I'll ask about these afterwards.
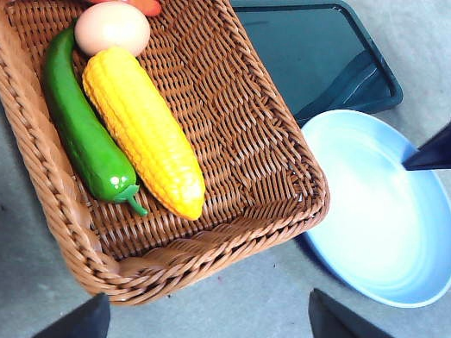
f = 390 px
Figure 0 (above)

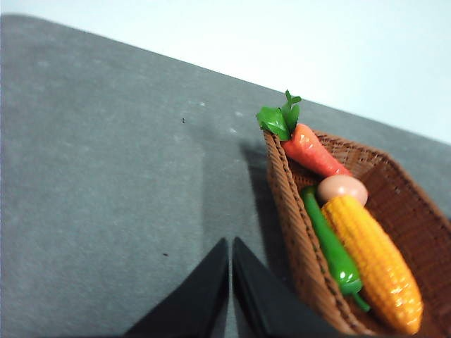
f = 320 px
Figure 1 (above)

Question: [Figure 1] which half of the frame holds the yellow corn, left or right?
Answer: right

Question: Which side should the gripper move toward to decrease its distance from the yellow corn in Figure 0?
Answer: left

